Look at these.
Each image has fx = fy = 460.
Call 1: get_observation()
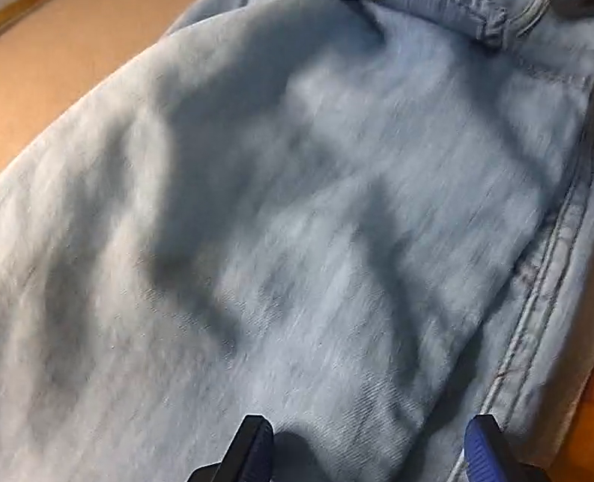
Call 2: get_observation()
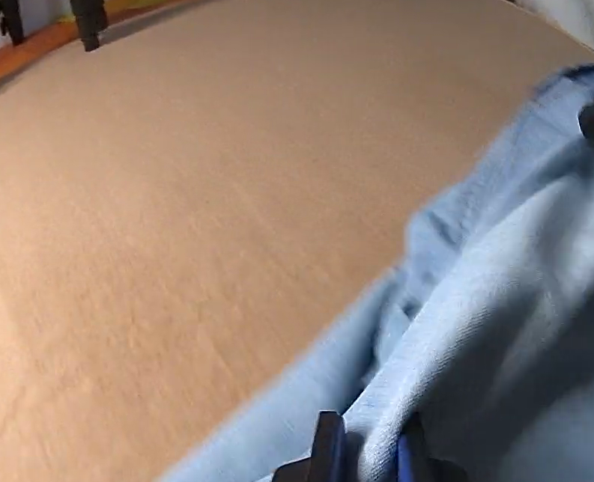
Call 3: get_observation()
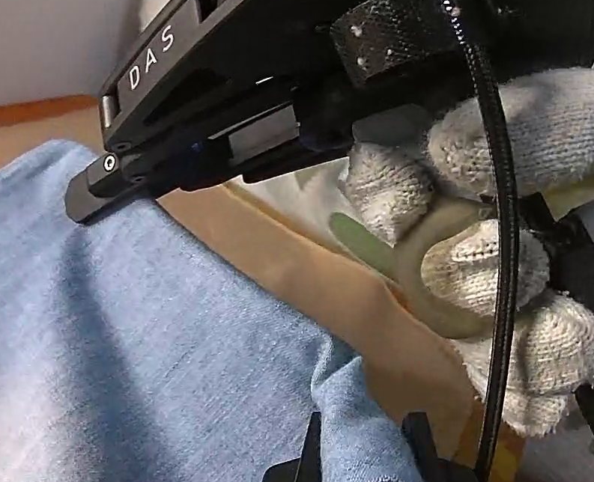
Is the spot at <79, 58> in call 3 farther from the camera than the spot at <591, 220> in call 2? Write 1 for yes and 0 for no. 1
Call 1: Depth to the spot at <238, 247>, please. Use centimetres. About 14.0 centimeters.
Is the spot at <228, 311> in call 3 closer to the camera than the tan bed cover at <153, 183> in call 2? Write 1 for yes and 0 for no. 1
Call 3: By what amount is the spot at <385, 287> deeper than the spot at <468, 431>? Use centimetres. About 8.8 centimeters.
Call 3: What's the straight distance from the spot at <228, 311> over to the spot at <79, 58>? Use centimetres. About 51.9 centimeters.
